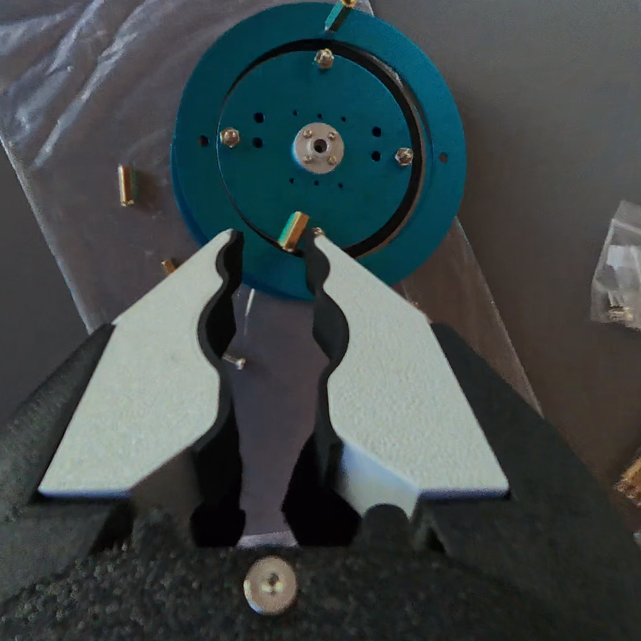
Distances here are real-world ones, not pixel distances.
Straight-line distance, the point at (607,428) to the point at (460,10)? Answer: 22.0 cm
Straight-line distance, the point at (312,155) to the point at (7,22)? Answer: 13.9 cm
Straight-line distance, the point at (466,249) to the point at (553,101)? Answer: 9.1 cm
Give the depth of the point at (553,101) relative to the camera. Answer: 22.5 cm
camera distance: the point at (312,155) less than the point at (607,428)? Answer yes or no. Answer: Yes
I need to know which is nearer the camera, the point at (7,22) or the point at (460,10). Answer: The point at (7,22)
